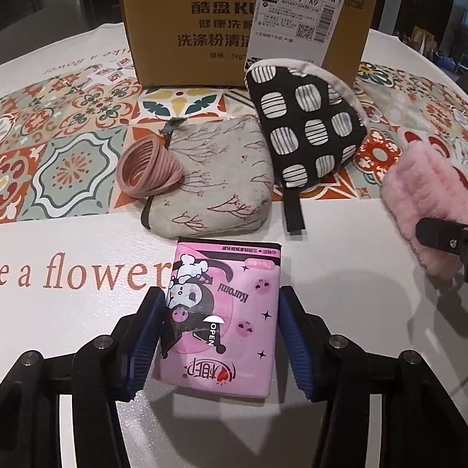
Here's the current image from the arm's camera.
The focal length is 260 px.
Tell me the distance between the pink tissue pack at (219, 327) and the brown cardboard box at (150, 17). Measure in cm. I'd say 24.9 cm.
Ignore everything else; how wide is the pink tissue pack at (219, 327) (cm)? 4.6 cm wide.
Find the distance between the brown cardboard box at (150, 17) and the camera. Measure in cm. Depth: 17.5 cm.
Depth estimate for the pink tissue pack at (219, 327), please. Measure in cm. About 10.1 cm from the camera.
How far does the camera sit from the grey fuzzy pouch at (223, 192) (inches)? I'd say 5.7 in.
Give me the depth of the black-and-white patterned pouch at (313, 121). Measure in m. Close to 0.151 m.
